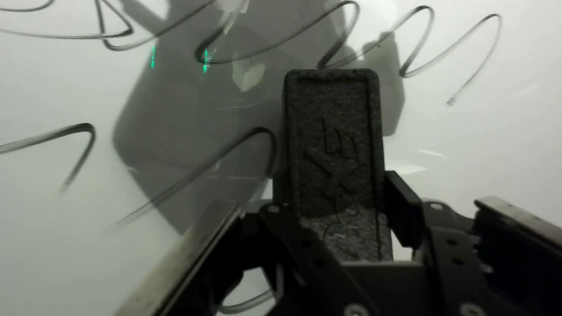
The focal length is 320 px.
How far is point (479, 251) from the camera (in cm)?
11.6
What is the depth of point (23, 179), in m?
0.187
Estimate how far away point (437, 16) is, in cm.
23.1
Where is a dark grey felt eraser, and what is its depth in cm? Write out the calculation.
Location: (330, 97)
Edges: (288, 169), (383, 161)
Apparent span = √((383 - 288)² + (169 - 161)²) = 95 px
Actual span ≈ 4.8 cm
Depth = focal length · actual span / apparent span = 320 · 4.8 / 95 = 16.2 cm
